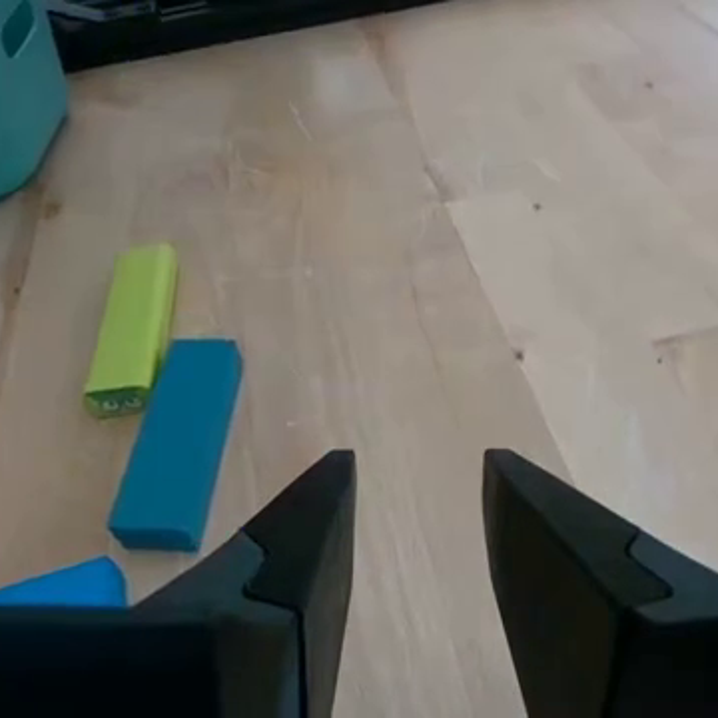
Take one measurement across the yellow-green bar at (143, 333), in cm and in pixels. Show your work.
Real size ≈ 2.6 cm
Opposite edges: (103, 323), (168, 339)
Size in pixels = √((168 − 103)² + (339 − 323)²) = 67 px
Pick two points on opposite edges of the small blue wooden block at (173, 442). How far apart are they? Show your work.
Real size ≈ 2.7 cm
Opposite edges: (139, 434), (220, 454)
Size in pixels = √((220 − 139)² + (454 − 434)²) = 83 px
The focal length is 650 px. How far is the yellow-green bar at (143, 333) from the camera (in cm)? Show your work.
Depth = focal length × real size ÷ size in pixels = 650 × 2.6 ÷ 67 = 25.2 cm
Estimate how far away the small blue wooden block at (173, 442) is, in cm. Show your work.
Depth = focal length × real size ÷ size in pixels = 650 × 2.7 ÷ 83 = 21.1 cm
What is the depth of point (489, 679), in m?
0.161
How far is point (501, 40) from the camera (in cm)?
38.3
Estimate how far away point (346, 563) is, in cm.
8.8
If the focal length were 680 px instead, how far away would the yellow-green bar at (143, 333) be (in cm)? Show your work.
Depth = focal length × real size ÷ size in pixels = 680 × 2.6 ÷ 67 = 26.4 cm
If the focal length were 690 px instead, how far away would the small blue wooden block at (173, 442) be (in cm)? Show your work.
Depth = focal length × real size ÷ size in pixels = 690 × 2.7 ÷ 83 = 22.4 cm
